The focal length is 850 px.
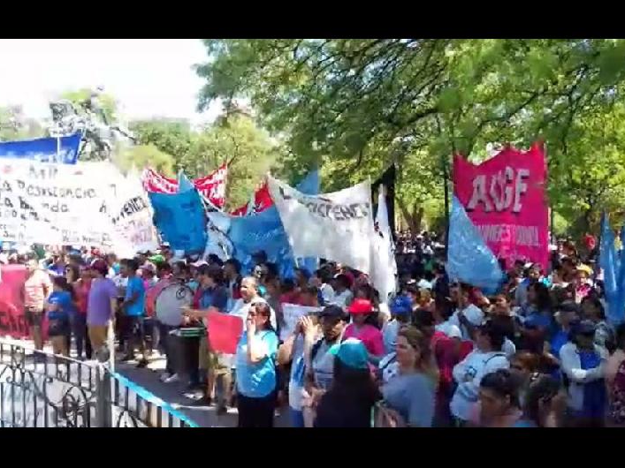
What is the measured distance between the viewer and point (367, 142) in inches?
556

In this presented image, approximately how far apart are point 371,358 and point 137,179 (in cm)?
310

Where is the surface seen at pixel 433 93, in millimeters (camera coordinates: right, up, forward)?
(2099, 2443, 14699)

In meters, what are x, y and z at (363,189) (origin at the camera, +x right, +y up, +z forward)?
(0.48, 0.42, 7.92)

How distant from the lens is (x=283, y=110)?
47.5 ft

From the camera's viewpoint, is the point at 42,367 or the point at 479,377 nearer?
the point at 479,377

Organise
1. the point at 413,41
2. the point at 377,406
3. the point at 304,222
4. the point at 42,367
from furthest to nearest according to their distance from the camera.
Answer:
the point at 413,41, the point at 304,222, the point at 42,367, the point at 377,406

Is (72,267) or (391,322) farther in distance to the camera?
(72,267)

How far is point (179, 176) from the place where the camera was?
13137 millimetres

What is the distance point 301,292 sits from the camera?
852cm

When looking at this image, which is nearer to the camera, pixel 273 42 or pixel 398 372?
pixel 398 372

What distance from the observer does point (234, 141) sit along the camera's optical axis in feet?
158

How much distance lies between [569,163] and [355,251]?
6.49m

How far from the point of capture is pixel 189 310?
28.7ft

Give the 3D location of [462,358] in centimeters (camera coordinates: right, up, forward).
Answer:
(108, -89, 611)

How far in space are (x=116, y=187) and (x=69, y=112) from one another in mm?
42711

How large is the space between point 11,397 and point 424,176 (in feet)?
65.4

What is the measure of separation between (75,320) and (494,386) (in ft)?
24.5

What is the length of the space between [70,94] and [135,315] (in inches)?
1755

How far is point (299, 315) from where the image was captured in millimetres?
7634

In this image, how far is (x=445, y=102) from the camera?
908 centimetres

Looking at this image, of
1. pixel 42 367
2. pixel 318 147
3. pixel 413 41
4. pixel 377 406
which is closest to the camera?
pixel 377 406

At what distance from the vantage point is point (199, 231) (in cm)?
1217
